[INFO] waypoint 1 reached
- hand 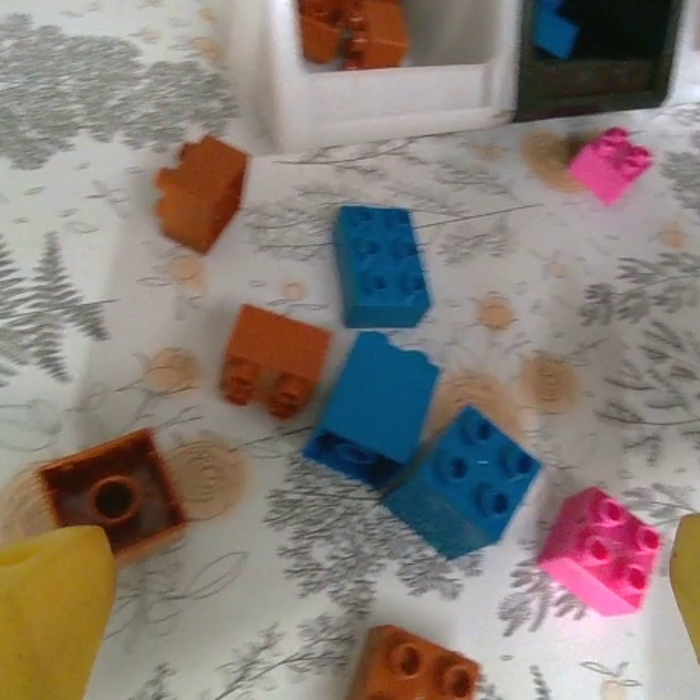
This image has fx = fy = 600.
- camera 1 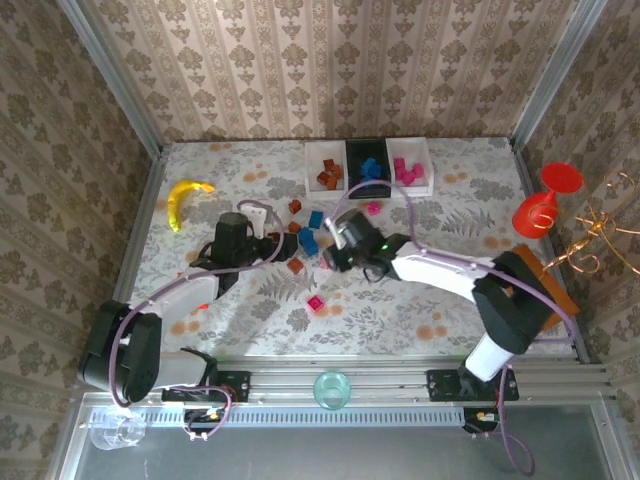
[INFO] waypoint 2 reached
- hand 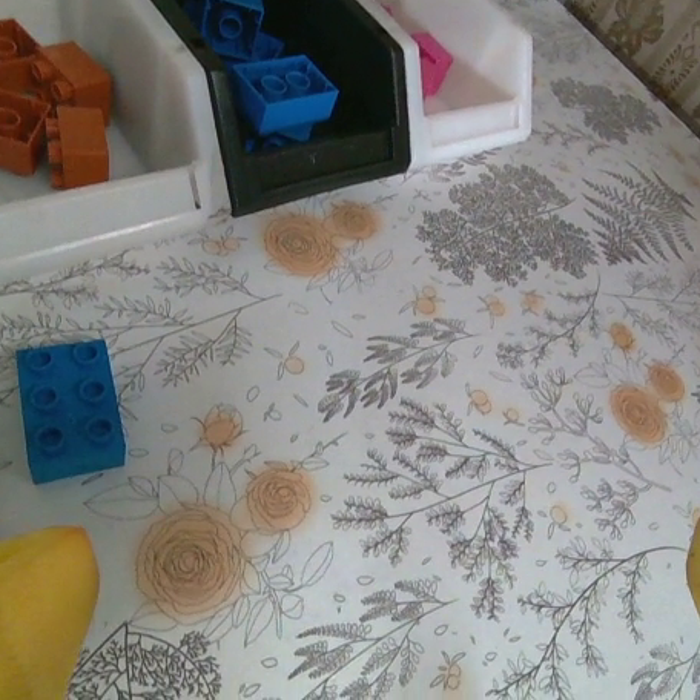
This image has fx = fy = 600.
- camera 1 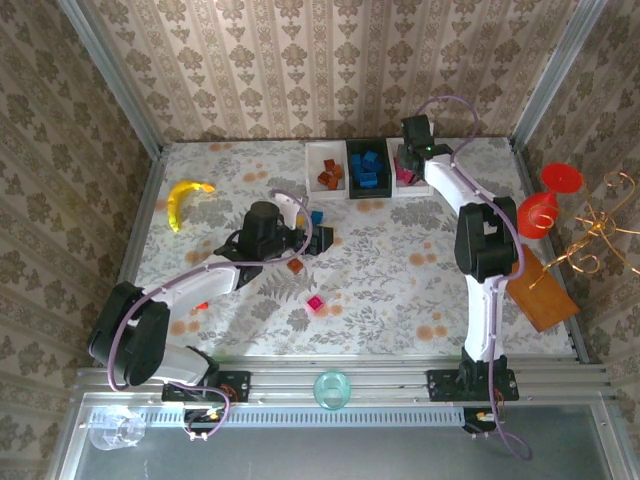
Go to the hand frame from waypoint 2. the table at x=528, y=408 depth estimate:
0.32 metres
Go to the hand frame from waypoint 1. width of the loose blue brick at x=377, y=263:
0.03 metres
